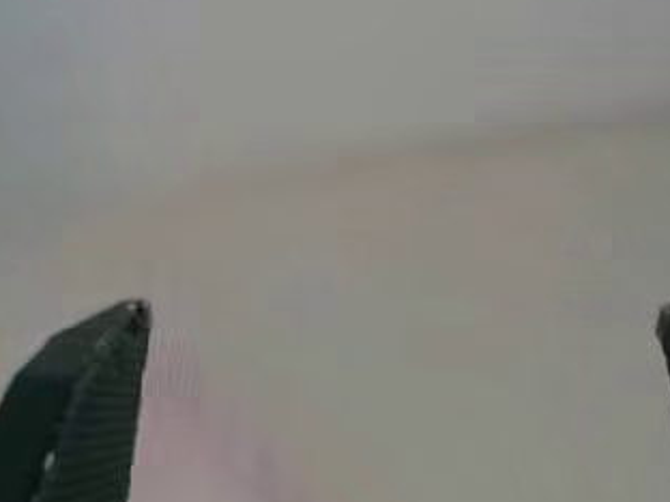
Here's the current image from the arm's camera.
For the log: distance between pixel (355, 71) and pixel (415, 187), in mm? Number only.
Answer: 135
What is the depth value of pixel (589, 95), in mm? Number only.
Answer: 923
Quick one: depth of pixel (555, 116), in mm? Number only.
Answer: 931
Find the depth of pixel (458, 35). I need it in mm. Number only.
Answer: 852
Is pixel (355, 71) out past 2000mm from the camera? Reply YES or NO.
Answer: NO
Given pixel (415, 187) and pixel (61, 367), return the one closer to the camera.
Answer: pixel (61, 367)
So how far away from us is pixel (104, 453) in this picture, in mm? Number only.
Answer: 92
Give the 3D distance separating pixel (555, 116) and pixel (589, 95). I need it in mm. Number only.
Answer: 42
